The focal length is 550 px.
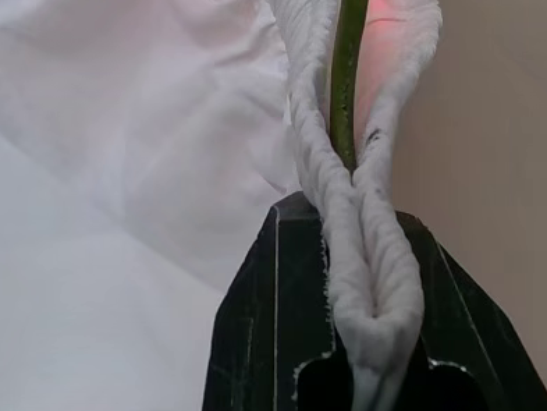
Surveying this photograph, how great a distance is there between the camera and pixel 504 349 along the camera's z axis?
0.060m

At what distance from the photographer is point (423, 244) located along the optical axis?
67 millimetres

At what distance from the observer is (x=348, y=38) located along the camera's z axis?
8.5 cm

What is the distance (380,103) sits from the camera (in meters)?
0.077

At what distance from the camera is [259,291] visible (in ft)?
0.208

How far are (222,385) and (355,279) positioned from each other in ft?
0.060

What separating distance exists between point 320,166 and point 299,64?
0.020 meters

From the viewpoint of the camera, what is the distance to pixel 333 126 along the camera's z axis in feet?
0.257

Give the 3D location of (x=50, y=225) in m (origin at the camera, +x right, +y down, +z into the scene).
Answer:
(-0.075, 0.006, 0.191)

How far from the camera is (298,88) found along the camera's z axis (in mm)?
79

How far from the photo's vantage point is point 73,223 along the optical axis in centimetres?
18.6

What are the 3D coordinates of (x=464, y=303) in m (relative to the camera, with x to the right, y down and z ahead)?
(0.022, 0.011, 0.063)

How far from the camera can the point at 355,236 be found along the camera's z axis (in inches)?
2.59

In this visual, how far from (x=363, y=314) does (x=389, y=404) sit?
0.034 feet

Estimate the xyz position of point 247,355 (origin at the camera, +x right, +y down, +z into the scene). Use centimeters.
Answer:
(-0.3, 1.6, 5.9)

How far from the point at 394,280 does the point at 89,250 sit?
0.471 ft
